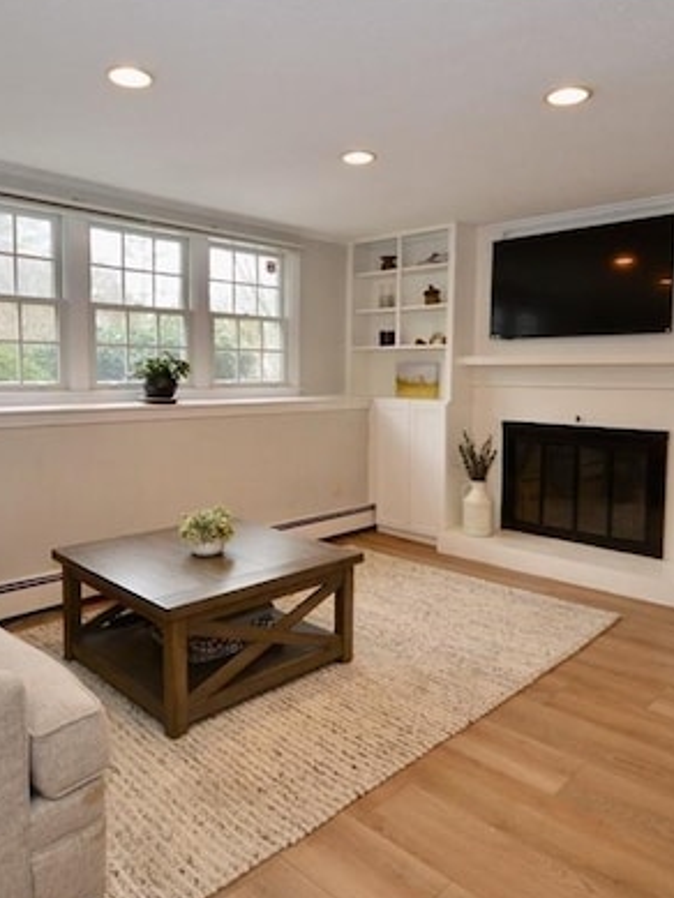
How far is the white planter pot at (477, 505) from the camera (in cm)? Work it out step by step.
Edges: (478, 481), (478, 537)
True size ≈ 38.0 cm
Size in the image = 537 − 481 = 56 px
Focal length ≈ 650 px
Depth = focal length × true size ÷ size in the image = 650 × 38.0 ÷ 56 = 441.1 cm
